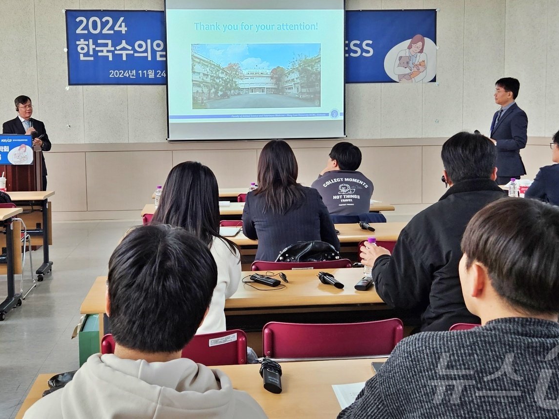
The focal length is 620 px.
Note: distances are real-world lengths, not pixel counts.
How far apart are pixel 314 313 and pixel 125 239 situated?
1.95 metres

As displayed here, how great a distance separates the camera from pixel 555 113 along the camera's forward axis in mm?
8408

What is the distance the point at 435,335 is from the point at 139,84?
8.28 metres

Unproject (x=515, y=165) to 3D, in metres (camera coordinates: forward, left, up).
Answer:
(6.70, -2.56, 0.48)

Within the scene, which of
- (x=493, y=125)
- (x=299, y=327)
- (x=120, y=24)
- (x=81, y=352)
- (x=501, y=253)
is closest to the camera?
(x=501, y=253)

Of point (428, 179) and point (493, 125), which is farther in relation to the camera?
point (428, 179)

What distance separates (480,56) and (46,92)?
636 cm

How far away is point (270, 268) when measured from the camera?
3176 millimetres

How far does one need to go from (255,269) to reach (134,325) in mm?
2179

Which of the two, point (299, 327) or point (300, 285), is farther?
point (300, 285)

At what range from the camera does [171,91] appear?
867cm

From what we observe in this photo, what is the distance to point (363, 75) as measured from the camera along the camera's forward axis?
906 cm

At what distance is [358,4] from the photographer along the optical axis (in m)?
8.94

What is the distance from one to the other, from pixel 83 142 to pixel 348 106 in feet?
12.7

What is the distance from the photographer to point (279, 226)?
11.7 ft

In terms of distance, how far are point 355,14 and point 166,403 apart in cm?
867

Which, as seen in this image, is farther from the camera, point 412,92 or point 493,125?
point 412,92

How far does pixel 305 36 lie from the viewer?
876 cm

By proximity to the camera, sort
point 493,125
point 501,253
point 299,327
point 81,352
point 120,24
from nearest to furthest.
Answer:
1. point 501,253
2. point 299,327
3. point 81,352
4. point 493,125
5. point 120,24

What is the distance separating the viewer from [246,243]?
400cm

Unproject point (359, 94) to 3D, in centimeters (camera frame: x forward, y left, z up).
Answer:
(913, -118, 170)

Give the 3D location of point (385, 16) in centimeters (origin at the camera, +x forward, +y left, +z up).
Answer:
(895, -154, 280)

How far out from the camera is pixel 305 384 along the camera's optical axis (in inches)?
67.2
